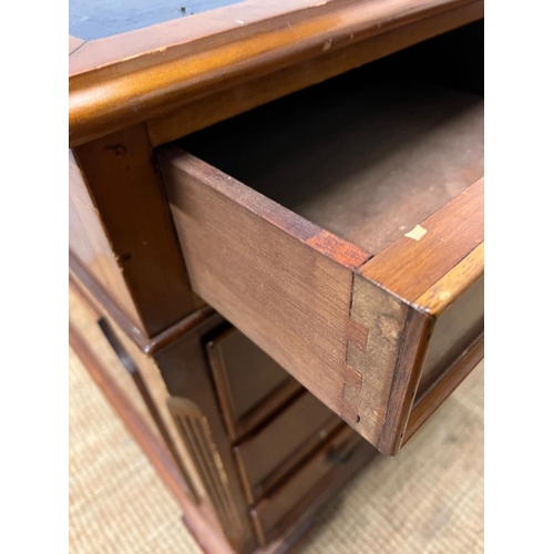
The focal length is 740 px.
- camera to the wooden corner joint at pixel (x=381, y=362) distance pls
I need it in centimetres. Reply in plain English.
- The camera sees the wooden corner joint at pixel (x=381, y=362) at a depth of 43.7 centimetres.
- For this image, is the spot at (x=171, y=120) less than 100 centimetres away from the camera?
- yes
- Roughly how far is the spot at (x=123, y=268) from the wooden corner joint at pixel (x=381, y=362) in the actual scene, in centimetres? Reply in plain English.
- The distance of the spot at (x=123, y=268) from the wooden corner joint at pixel (x=381, y=362) is about 22.2 centimetres.
